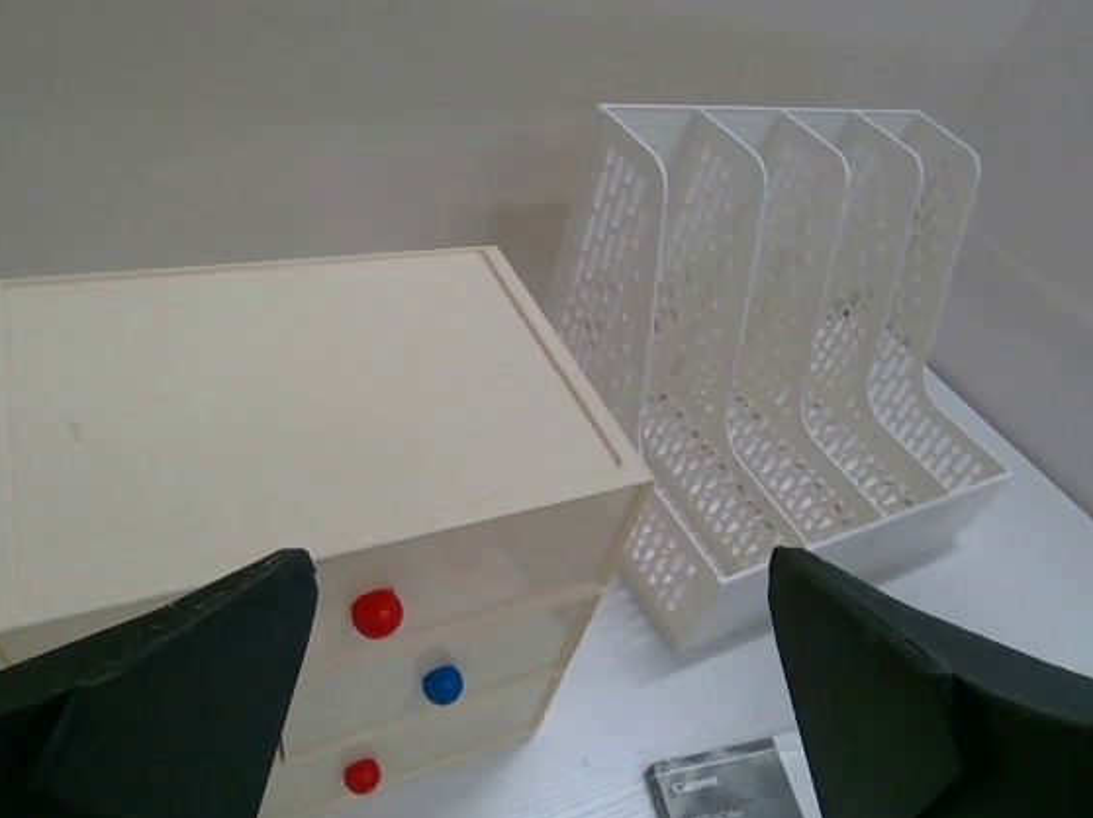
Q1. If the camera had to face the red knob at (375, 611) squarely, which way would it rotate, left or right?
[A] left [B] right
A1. [A]

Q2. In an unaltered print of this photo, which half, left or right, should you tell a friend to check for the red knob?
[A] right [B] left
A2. [B]

